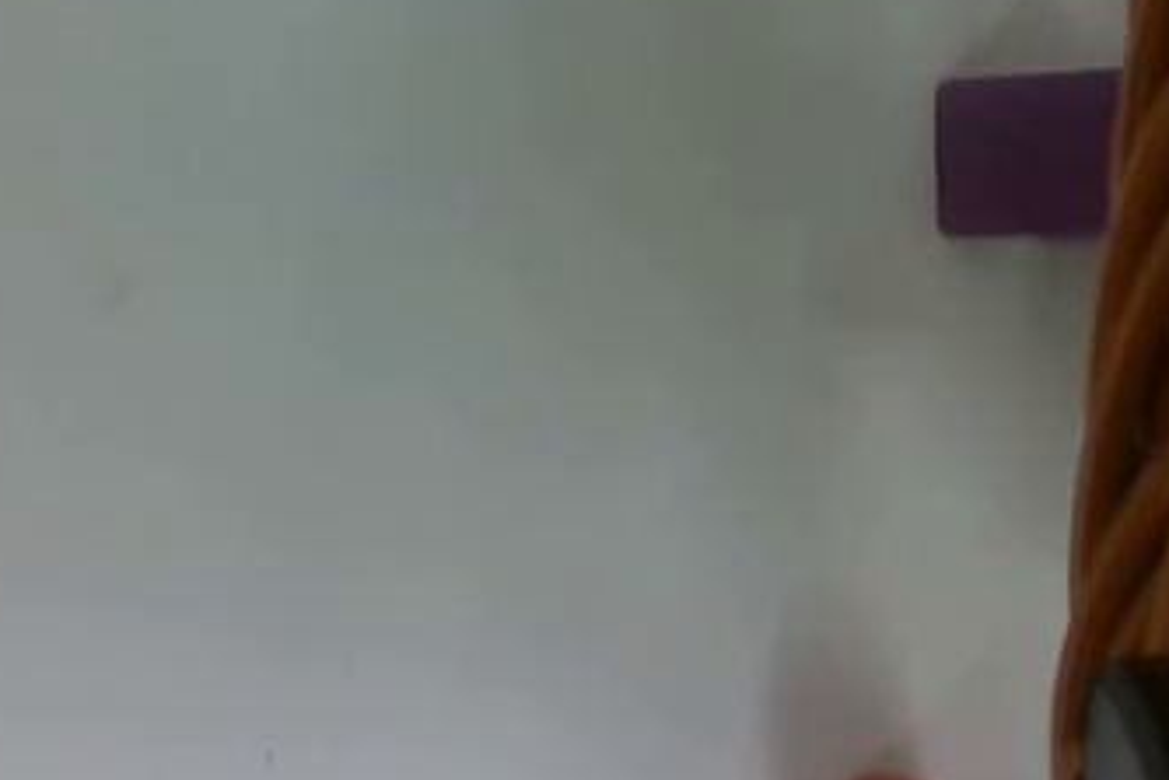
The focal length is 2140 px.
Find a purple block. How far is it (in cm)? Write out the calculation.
Position in the image: (1023, 141)
Opposite edges: (1027, 75), (1027, 236)
Size in the image = 236 - 75 = 161 px
Physical size ≈ 3.0 cm
Distance = focal length * physical size / size in the image = 2140 * 3.0 / 161 = 39.9 cm
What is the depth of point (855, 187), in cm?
39.8
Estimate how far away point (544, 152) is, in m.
0.371
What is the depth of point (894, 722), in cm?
39.1
